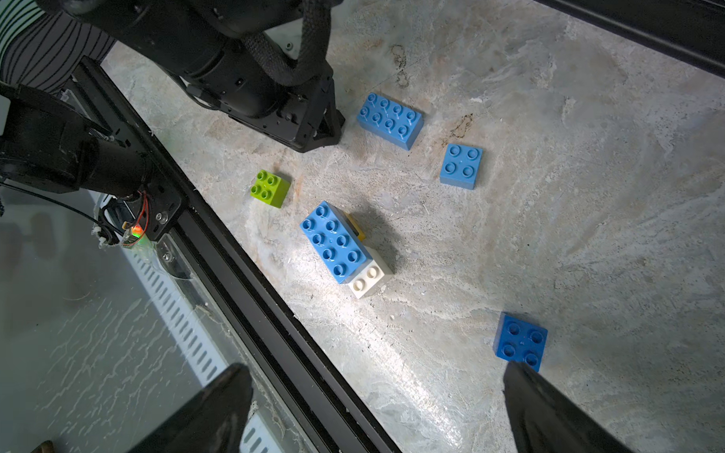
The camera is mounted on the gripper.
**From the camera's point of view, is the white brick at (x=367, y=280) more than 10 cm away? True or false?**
true

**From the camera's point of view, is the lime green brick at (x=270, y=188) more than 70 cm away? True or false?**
false

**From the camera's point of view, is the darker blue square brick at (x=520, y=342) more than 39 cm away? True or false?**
false

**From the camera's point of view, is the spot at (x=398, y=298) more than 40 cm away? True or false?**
false

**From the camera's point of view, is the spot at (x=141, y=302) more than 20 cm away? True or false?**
true

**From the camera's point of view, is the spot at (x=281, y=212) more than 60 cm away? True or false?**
false

